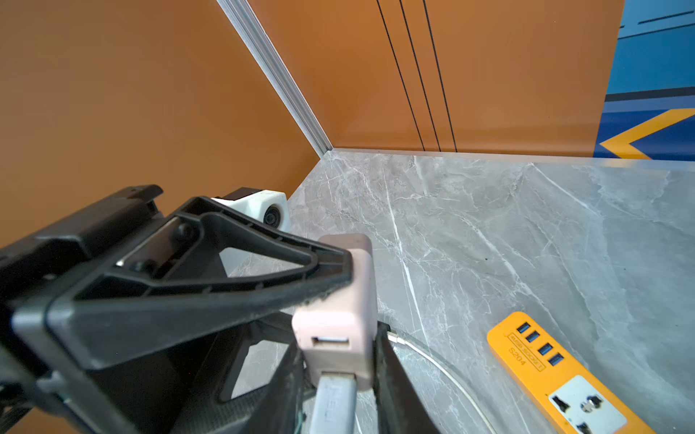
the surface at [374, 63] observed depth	47.1 cm
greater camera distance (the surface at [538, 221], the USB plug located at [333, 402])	the surface at [538, 221]
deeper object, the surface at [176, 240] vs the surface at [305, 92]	the surface at [305, 92]
